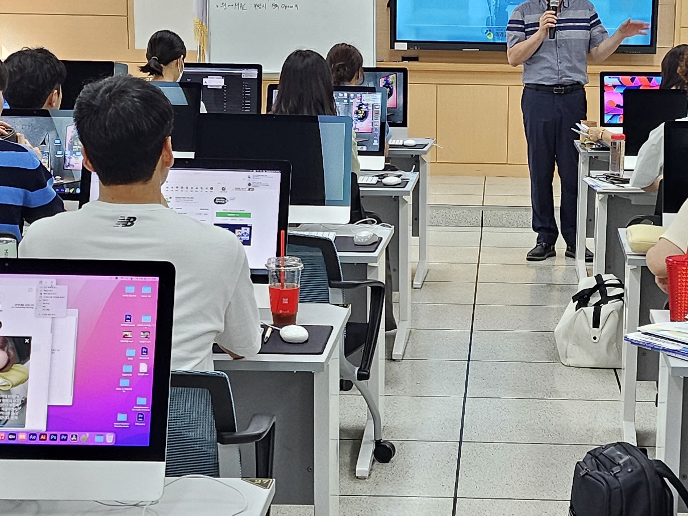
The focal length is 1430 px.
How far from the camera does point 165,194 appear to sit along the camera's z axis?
421cm

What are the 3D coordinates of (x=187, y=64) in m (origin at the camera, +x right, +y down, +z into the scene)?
(-1.02, -1.27, 9.62)

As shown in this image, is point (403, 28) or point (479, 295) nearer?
point (479, 295)

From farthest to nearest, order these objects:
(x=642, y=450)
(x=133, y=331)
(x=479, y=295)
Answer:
(x=479, y=295), (x=642, y=450), (x=133, y=331)

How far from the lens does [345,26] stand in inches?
457

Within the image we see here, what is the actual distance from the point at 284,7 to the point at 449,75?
5.07 feet

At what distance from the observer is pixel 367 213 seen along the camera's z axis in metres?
6.07

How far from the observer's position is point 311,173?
531cm

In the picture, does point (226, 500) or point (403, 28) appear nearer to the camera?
point (226, 500)

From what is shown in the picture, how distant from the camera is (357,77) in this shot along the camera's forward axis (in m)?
7.96

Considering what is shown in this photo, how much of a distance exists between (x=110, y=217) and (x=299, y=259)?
5.27ft

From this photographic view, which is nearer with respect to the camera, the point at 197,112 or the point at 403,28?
the point at 197,112

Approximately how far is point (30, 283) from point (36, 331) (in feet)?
0.25

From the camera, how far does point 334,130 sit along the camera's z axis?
5332 mm

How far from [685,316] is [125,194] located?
1.58 meters

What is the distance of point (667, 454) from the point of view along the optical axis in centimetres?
365

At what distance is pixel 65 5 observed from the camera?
40.8 feet

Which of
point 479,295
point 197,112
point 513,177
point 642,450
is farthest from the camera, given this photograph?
point 513,177

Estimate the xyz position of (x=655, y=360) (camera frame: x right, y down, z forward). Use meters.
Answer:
(1.07, 0.35, 4.81)

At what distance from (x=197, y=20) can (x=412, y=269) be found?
5045 millimetres

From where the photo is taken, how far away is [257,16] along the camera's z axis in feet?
38.3

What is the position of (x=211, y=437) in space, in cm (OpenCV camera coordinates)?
(-25, 35, 277)

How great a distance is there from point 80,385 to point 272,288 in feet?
4.78
